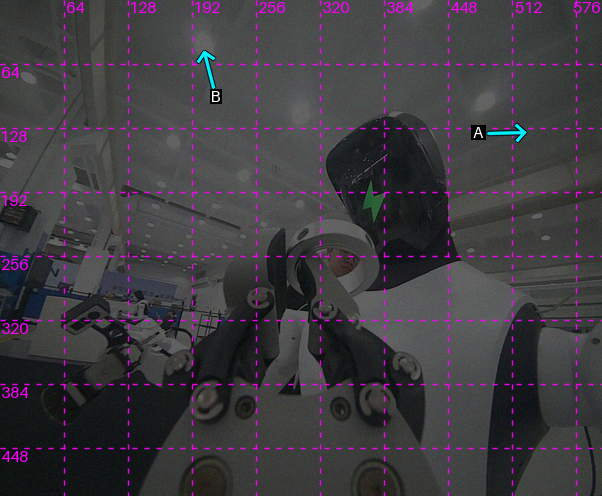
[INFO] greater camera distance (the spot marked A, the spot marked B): spot marked A
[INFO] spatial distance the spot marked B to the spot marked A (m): 6.13
